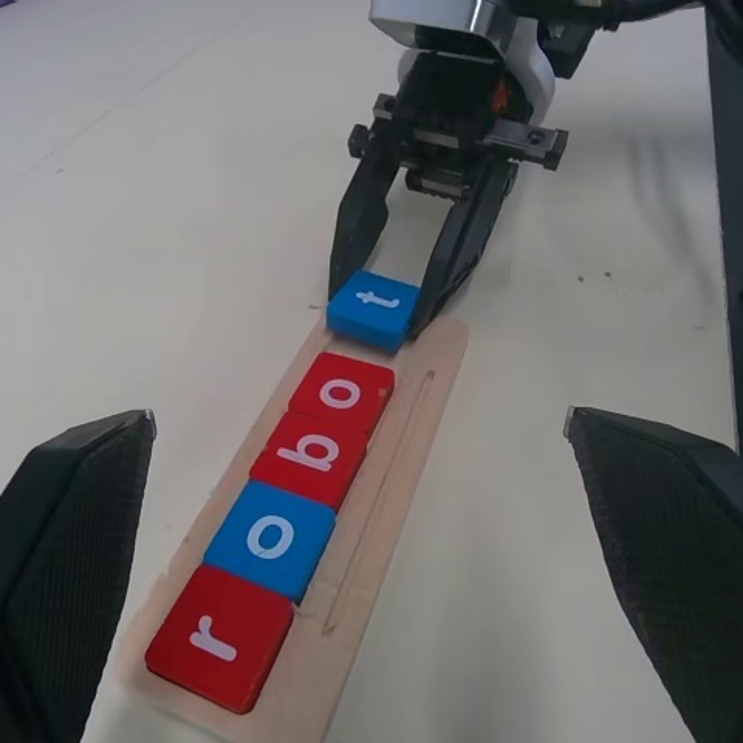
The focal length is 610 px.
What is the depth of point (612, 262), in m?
0.270
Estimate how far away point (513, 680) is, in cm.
15.7
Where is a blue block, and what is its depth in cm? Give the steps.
Position in the image: (273, 537)
Edge pixels: (226, 517), (320, 557)
Apparent span = sqrt((320 - 226)^2 + (557 - 517)^2) = 102 px
Real span: about 3.2 cm
Depth = focal length * real span / apparent span = 610 * 3.2 / 102 = 19.1 cm
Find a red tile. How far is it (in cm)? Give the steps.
Position in the image: (217, 641)
Edge pixels: (193, 693), (245, 580)
Apparent span = sqrt((245 - 193)^2 + (693 - 580)^2) = 124 px
Real span: about 3.1 cm
Depth = focal length * real span / apparent span = 610 * 3.1 / 124 = 15.2 cm
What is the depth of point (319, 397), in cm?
21.8
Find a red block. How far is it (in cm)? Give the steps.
Position in the image: (310, 457)
Edge pixels: (270, 441), (355, 473)
Apparent span = sqrt((355 - 270)^2 + (473 - 441)^2) = 91 px
Real span: about 3.1 cm
Depth = focal length * real span / apparent span = 610 * 3.1 / 91 = 20.8 cm
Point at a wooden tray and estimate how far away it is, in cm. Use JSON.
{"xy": [304, 688], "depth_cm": 15.6}
